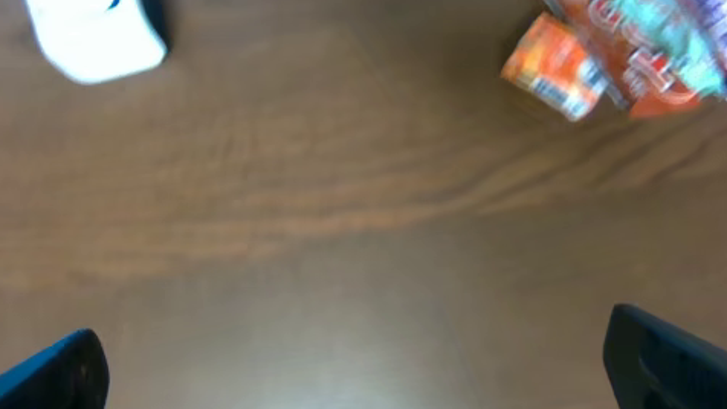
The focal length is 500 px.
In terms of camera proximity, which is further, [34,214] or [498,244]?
[34,214]

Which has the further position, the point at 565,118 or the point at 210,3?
the point at 210,3

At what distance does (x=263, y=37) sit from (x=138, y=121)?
138 mm

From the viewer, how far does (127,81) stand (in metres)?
0.448

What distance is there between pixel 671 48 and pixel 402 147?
0.213 m

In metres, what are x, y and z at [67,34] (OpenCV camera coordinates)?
(-0.247, -0.142, 0.393)

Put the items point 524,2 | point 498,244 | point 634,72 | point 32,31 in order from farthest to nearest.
1. point 32,31
2. point 524,2
3. point 498,244
4. point 634,72

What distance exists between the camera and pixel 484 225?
403 mm

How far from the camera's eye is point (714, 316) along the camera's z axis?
381mm

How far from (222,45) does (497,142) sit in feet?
0.858

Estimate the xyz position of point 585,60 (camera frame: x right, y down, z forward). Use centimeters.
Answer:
(17.3, -11.3, 38.8)

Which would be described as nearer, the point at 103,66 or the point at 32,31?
the point at 103,66

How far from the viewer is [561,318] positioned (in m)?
0.388

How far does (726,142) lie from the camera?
0.399 meters

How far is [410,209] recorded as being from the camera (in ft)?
1.343

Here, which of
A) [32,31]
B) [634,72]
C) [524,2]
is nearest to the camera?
[634,72]

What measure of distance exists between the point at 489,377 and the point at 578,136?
8.03 inches

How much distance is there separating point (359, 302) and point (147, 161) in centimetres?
22.6

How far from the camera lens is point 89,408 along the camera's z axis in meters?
0.090

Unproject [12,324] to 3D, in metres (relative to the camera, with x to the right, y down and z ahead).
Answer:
(-0.305, 0.105, 0.420)

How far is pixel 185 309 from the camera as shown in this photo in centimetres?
41.1

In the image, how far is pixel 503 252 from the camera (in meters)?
0.399

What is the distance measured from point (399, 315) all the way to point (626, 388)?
0.311m
